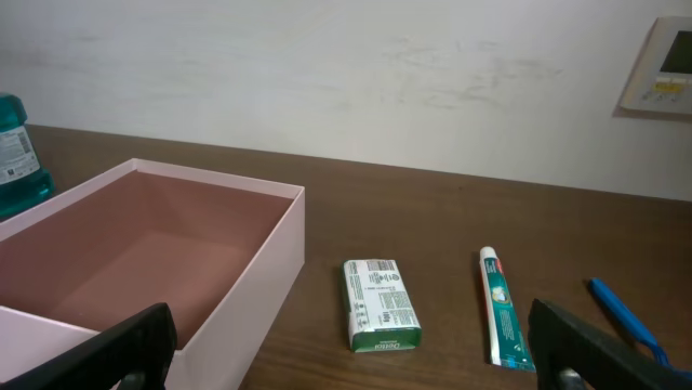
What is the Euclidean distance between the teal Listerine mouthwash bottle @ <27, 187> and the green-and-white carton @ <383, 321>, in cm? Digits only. 48.3
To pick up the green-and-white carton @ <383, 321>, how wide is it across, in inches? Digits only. 2.1
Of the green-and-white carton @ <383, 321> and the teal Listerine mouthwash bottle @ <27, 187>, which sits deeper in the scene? teal Listerine mouthwash bottle
